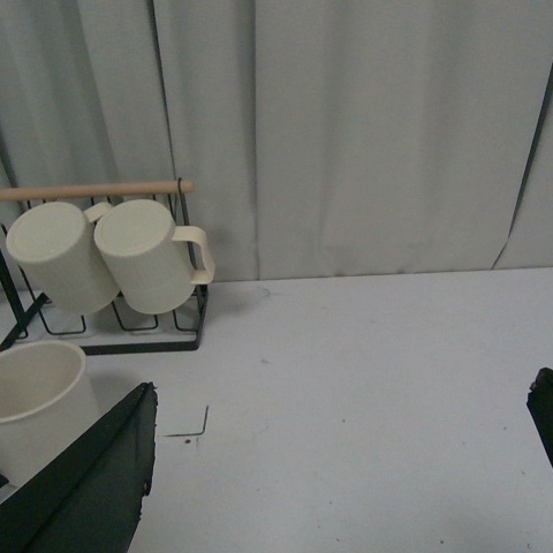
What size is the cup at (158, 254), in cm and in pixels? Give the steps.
True span ~ 11.6 cm
Edges: (129, 200), (183, 300)
Apparent span = sqrt((183 - 129)**2 + (300 - 200)**2) = 114 px
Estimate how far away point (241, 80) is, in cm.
49.2
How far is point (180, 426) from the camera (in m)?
0.427
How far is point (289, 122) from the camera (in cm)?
51.2
